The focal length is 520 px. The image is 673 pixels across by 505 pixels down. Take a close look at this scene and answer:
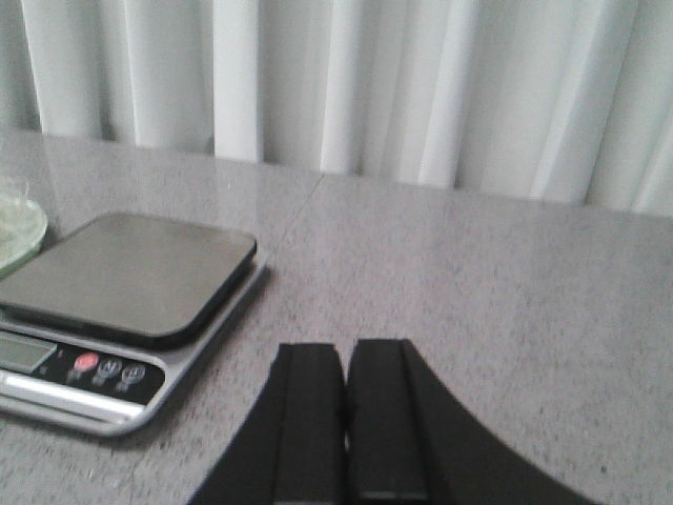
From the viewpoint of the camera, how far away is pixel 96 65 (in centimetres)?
71.3

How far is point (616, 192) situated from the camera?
2.141ft

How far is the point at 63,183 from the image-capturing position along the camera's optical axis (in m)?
0.58

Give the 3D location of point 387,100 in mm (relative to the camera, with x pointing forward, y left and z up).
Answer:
(656, -69, 177)

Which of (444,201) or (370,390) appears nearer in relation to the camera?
(370,390)

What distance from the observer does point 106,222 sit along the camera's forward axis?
0.42 meters

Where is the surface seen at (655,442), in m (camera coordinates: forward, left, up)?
(0.305, -0.188, -0.118)

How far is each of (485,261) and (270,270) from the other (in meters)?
0.20

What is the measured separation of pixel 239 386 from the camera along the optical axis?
31.9cm

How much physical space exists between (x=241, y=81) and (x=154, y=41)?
123 mm

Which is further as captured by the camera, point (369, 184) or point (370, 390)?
point (369, 184)

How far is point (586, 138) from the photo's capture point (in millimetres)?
620

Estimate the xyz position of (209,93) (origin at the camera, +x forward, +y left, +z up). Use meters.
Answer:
(0.714, 0.170, 0.202)

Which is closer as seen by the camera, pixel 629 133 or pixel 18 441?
pixel 18 441

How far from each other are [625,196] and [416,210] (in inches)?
10.87

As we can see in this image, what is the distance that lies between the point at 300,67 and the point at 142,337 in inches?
17.88

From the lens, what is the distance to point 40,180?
22.94 inches

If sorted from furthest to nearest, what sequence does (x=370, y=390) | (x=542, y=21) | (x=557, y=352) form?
(x=542, y=21) → (x=557, y=352) → (x=370, y=390)

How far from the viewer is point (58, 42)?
2.229ft

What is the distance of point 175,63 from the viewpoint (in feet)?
2.25

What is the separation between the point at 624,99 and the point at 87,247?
0.59m

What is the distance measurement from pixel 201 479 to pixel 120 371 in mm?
77

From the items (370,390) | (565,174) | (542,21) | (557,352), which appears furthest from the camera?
(565,174)
